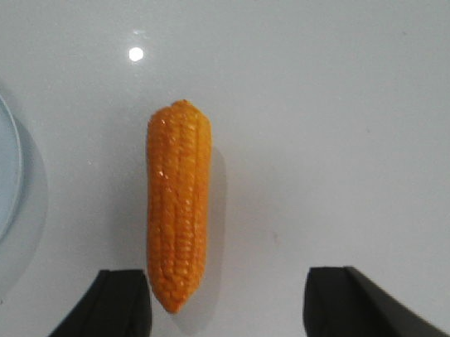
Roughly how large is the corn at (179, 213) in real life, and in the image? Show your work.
Real size ≈ 13.8 cm
Edges: (179, 101), (179, 310)
Size in the image = 310 − 101 = 209 px
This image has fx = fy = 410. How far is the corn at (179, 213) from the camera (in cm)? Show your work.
Depth = focal length × real size ÷ size in the image = 410 × 13.8 ÷ 209 = 27.1 cm
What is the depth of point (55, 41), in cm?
32.8
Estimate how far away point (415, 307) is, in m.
0.283
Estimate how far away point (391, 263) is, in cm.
28.9
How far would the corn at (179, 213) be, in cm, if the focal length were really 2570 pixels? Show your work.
Depth = focal length × real size ÷ size in the image = 2570 × 13.8 ÷ 209 = 169.7 cm
